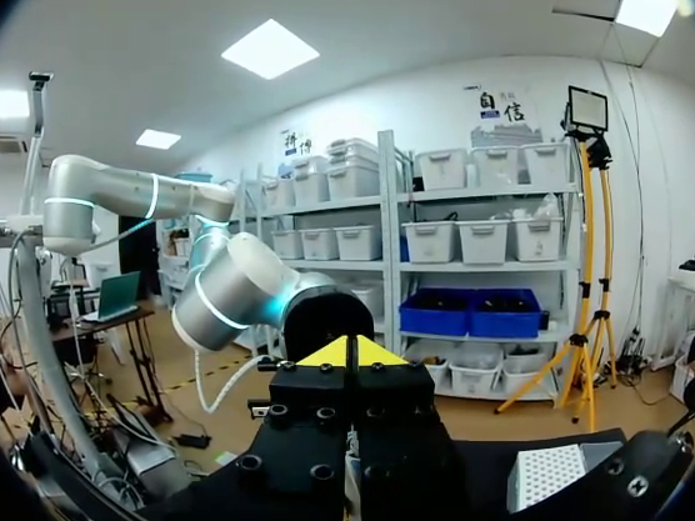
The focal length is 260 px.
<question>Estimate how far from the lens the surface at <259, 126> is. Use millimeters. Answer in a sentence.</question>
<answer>The distance from the camera to the surface at <259, 126> is 2859 millimeters.</answer>
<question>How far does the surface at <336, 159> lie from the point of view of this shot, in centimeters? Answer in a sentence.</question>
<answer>The depth of the surface at <336, 159> is 174.2 centimeters.</answer>
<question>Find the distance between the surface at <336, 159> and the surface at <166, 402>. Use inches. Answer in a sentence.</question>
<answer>The distance of the surface at <336, 159> from the surface at <166, 402> is about 86.9 inches.</answer>
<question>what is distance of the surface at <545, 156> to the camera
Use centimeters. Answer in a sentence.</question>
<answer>Measured from the camera, the surface at <545, 156> is 105.8 centimeters away.</answer>
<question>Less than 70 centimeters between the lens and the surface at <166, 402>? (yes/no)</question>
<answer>no</answer>
